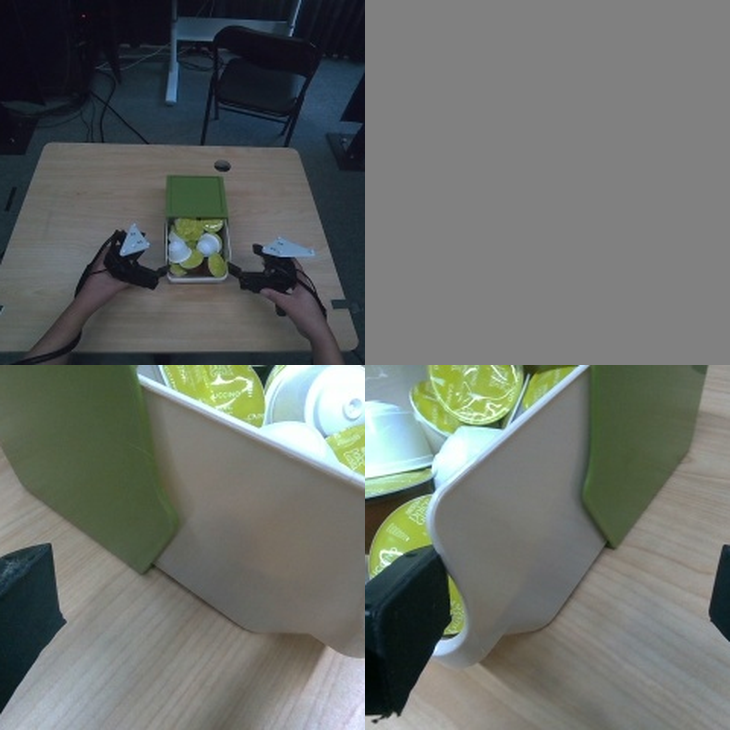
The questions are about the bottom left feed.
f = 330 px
the tray located at (286, 531) z-depth ... 88 millimeters
camera proximity the spot at (115, 429) vs the spot at (288, 671) ... the spot at (115, 429)
lens-to-spot at (285, 653) distance ... 162 millimeters
the spot at (364, 417) z distance from camera ... 164 millimeters
spatial distance the spot at (285, 653) to the spot at (196, 569) ... 61 millimeters
the spot at (196, 569) depth estimate ... 153 millimeters
